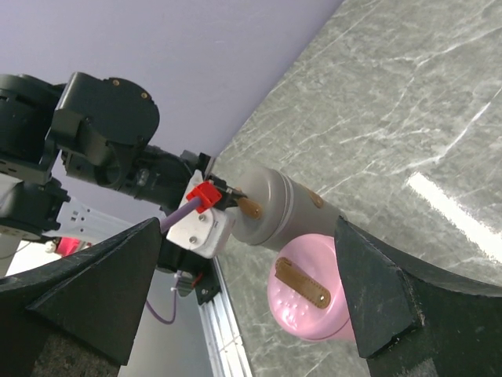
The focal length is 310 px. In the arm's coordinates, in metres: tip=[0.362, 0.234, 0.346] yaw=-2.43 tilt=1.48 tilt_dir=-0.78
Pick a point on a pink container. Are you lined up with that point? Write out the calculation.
Pink container: at (311, 251)
Going straight down, the gripper lands at: (453, 317)
Gap right in the image ≈ -0.079 m
Gap up in the image ≈ 0.056 m
Image right, in the arm's axes = (cos(yaw), sin(yaw)) = (cos(-2.43), sin(-2.43)) = (-0.757, -0.653)
Image up, in the arm's axes = (-sin(yaw), cos(yaw)) = (0.653, -0.757)
Move = gap right × image right + gap up × image up = -0.079 × (-0.757, -0.653) + 0.056 × (0.653, -0.757) = (0.096, 0.009) m
New position = tip + move = (0.362, 0.234) + (0.096, 0.009) = (0.458, 0.243) m
Distance to move = √(0.096² + 0.009²) = 0.096 m
Lined up (within 0.02 m)? 0.096 ≥ 0.02, so no
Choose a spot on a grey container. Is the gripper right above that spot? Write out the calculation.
Grey container: at (295, 212)
Going straight down, the gripper lands at: (453, 317)
Gap right in the image ≈ -0.109 m
Gap up in the image ≈ 0.122 m
Image right, in the arm's axes = (cos(yaw), sin(yaw)) = (cos(-2.43), sin(-2.43)) = (-0.757, -0.653)
Image up, in the arm's axes = (-sin(yaw), cos(yaw)) = (0.653, -0.757)
Move = gap right × image right + gap up × image up = -0.109 × (-0.757, -0.653) + 0.122 × (0.653, -0.757) = (0.162, -0.021) m
New position = tip + move = (0.362, 0.234) + (0.162, -0.021) = (0.524, 0.213) m
Distance to move = √(0.162² + (-0.021)²) = 0.163 m
Lined up (within 0.02 m)? 0.163 ≥ 0.02, so no
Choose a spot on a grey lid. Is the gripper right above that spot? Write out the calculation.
Grey lid: at (262, 184)
Going straight down, the gripper lands at: (453, 317)
Gap right in the image ≈ -0.134 m
Gap up in the image ≈ 0.160 m
Image right, in the arm's axes = (cos(yaw), sin(yaw)) = (cos(-2.43), sin(-2.43)) = (-0.757, -0.653)
Image up, in the arm's axes = (-sin(yaw), cos(yaw)) = (0.653, -0.757)
Move = gap right × image right + gap up × image up = -0.134 × (-0.757, -0.653) + 0.160 × (0.653, -0.757) = (0.206, -0.034) m
New position = tip + move = (0.362, 0.234) + (0.206, -0.034) = (0.568, 0.200) m
Distance to move = √(0.206² + (-0.034)²) = 0.209 m
Lined up (within 0.02 m)? 0.209 ≥ 0.02, so no
